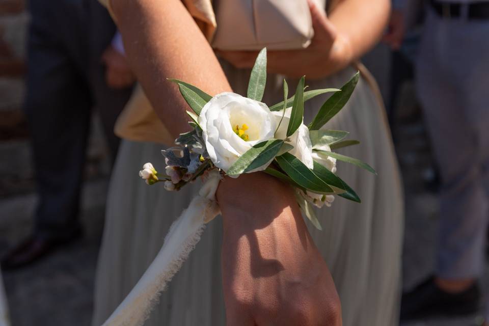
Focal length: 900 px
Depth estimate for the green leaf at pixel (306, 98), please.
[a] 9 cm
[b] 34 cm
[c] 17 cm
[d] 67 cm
[d]
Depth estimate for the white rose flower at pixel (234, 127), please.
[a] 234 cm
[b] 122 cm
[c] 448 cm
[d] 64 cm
[d]
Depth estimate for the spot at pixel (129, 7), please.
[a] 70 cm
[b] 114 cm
[a]
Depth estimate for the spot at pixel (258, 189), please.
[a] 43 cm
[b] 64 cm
[b]
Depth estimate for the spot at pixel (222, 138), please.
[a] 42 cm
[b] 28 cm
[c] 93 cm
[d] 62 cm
[d]
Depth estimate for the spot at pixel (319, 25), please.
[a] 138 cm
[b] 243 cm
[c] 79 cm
[c]
